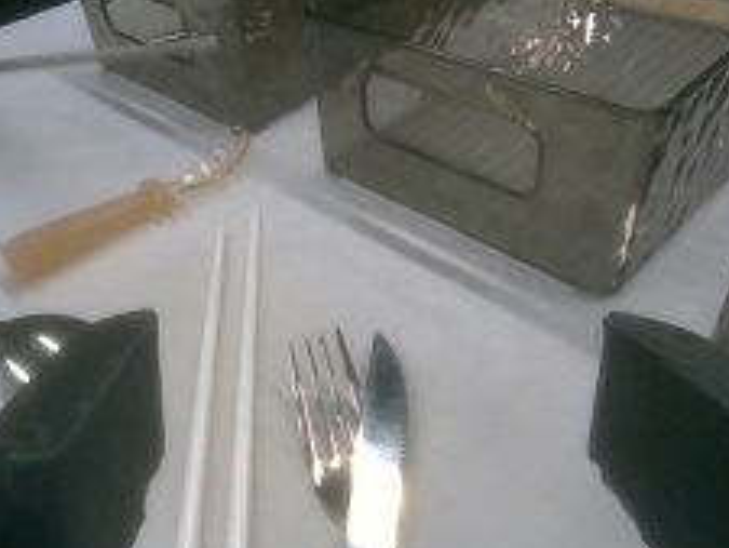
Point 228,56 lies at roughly 14 inches from the camera.
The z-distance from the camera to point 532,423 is 9 inches.
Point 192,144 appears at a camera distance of 15 inches.
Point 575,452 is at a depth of 9 inches.
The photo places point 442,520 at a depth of 8 inches.
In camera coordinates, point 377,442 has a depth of 8 inches.
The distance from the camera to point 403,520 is 8 inches.
